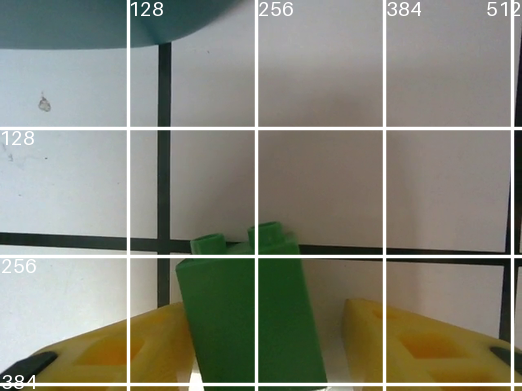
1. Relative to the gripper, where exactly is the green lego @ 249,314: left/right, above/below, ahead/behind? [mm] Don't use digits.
left five millimetres; up twelve millimetres; back ten millimetres
